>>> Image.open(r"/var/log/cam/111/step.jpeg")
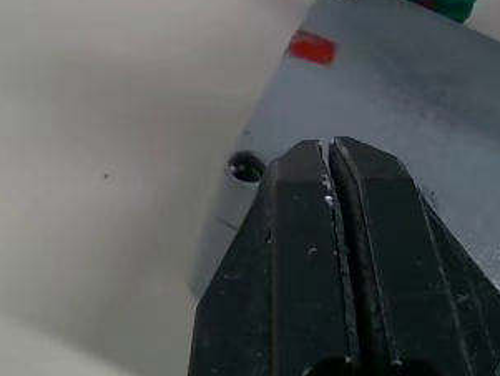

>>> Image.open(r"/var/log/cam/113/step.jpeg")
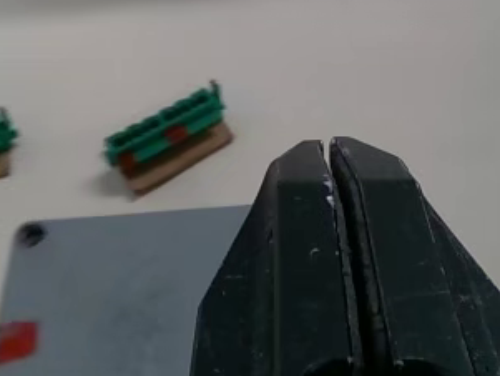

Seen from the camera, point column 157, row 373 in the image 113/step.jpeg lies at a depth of 6 inches.
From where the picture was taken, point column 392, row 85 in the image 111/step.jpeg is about 6 inches away.
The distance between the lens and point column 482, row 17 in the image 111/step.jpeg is 10 inches.
